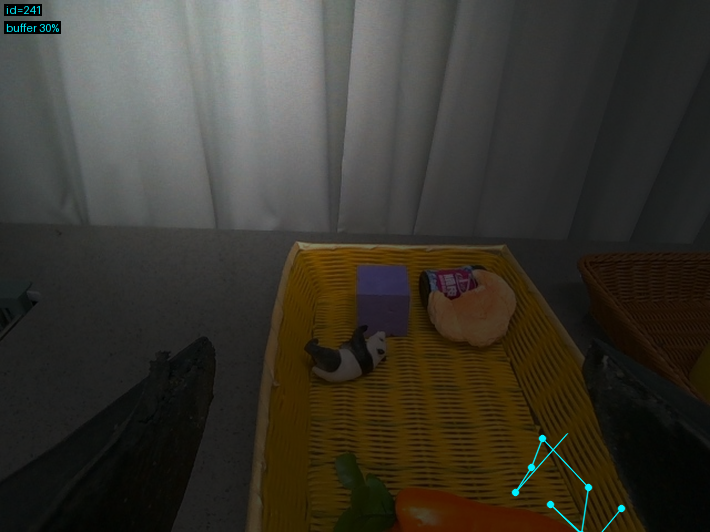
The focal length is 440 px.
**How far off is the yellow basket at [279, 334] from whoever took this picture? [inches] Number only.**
16.4

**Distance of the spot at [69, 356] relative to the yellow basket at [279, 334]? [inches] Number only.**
9.6

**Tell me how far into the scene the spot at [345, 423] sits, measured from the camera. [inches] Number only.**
15.8

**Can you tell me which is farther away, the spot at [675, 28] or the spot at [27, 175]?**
spot at [27, 175]

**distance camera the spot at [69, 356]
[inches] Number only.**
18.5

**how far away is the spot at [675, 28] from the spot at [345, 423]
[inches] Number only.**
25.7

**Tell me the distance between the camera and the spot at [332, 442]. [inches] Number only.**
15.1

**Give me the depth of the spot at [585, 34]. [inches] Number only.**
22.4

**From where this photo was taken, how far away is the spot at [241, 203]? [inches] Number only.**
27.7

